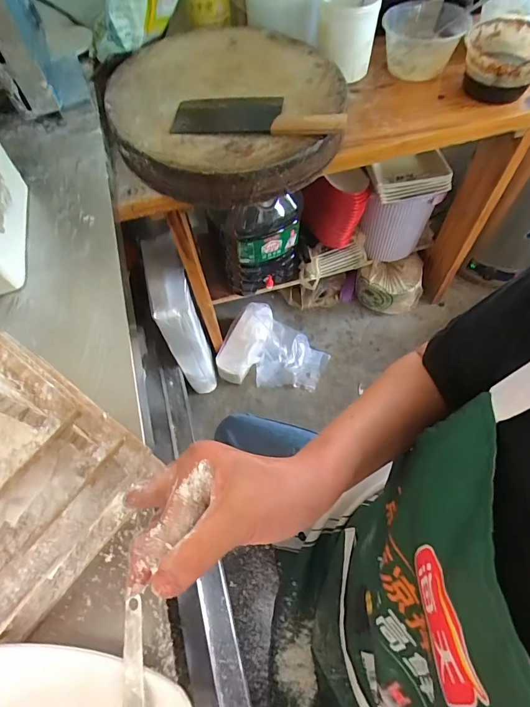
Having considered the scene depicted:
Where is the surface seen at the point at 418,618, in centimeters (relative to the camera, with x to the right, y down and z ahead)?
(10.6, 18.2, 26.7)

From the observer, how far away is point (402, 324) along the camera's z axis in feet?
4.645

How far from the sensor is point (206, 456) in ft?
0.740

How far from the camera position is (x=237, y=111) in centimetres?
64.4

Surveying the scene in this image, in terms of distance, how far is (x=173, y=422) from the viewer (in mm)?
1046

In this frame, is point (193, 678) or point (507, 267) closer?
point (193, 678)

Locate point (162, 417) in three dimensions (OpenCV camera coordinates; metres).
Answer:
(-0.272, 0.171, 1.031)

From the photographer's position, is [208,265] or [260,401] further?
[208,265]

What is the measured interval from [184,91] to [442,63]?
0.545m

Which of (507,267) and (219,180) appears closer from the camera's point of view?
(219,180)

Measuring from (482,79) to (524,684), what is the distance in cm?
97.2

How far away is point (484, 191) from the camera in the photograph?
1.218 metres

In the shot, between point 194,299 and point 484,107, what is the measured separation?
2.477 ft

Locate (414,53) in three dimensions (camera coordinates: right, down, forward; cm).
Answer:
(29.6, -59.5, 76.9)

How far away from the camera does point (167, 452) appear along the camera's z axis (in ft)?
3.186

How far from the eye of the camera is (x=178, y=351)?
109.1 cm

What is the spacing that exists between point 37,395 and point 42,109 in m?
0.629

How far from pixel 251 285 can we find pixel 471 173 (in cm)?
75.8

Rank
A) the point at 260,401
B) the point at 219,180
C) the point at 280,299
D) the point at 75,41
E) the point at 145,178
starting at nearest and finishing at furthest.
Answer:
the point at 219,180 → the point at 145,178 → the point at 75,41 → the point at 260,401 → the point at 280,299

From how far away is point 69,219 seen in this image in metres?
0.564

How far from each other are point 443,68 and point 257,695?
1488 mm

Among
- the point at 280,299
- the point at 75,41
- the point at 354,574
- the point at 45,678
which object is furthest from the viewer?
the point at 280,299

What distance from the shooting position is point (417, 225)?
1.236 metres
